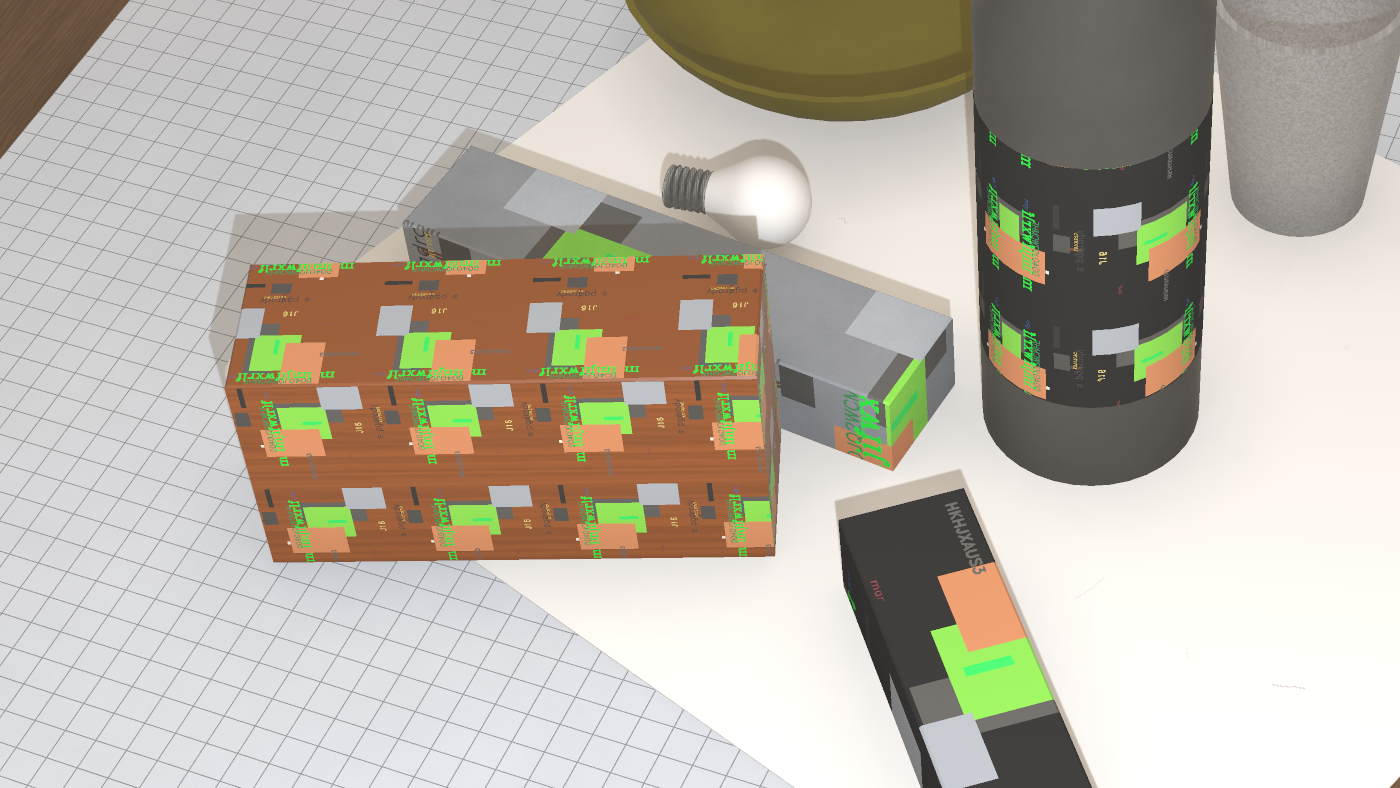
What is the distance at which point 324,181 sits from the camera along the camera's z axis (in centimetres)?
125.3

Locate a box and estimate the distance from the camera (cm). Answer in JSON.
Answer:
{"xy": [510, 408], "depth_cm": 105.5}

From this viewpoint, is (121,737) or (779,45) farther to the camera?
(779,45)

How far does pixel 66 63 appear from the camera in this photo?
88.99 inches

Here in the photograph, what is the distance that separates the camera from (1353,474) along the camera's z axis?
3.634 feet

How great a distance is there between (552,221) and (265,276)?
12.9cm

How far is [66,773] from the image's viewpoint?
3.502 ft

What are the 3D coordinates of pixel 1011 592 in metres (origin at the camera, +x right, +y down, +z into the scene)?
(0.105, 0.067, 1.085)

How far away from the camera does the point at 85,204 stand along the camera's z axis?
1.25 m

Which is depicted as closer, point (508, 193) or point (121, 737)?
point (121, 737)

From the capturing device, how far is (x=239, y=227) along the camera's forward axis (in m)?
1.24

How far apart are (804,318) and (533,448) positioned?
0.12 m

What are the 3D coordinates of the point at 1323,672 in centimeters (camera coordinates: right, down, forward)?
(20.3, 9.1, 105.2)

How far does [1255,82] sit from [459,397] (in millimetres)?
305

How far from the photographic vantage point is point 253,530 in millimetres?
1133

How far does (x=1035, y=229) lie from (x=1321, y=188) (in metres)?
0.18

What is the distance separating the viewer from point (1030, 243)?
103.8 centimetres

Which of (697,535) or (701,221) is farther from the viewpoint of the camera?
(701,221)
